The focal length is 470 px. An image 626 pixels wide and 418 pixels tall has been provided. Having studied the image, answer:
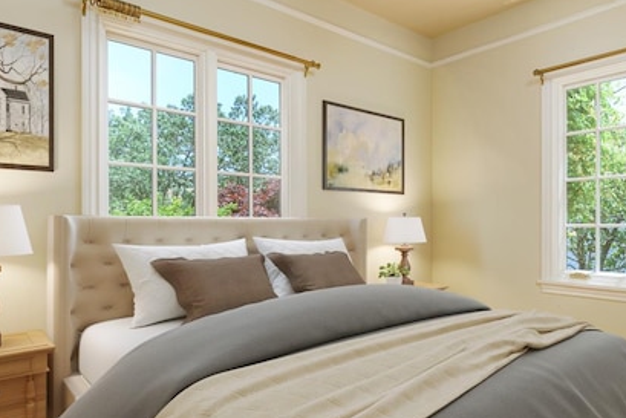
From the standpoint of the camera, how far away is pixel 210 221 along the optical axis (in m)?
2.99

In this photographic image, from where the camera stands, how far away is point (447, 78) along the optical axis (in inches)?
176

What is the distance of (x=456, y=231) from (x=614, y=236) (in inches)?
53.0

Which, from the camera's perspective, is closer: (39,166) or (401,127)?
(39,166)

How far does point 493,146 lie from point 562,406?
3.10 m

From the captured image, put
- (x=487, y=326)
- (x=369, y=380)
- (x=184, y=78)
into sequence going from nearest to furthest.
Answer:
(x=369, y=380) → (x=487, y=326) → (x=184, y=78)

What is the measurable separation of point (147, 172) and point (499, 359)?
2.33 meters

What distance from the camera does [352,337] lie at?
1.77m

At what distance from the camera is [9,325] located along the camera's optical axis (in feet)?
8.31

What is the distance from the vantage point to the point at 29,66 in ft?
8.53

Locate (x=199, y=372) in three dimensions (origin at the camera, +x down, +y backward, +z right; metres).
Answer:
(0.46, -1.40, -0.31)

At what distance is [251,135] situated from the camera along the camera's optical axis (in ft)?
11.4

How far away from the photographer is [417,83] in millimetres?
4511

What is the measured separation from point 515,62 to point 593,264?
1.80m

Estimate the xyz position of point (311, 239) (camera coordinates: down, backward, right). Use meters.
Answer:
(0.22, -3.47, 0.00)

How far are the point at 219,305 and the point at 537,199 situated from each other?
9.00ft

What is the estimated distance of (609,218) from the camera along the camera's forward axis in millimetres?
3377

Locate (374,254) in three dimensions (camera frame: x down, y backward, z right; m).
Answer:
(0.40, -4.11, 0.55)

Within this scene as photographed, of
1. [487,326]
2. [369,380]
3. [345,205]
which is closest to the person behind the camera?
[369,380]

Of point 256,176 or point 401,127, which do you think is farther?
point 401,127

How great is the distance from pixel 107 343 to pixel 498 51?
12.2 ft

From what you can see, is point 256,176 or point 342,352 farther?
point 256,176

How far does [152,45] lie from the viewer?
306 cm
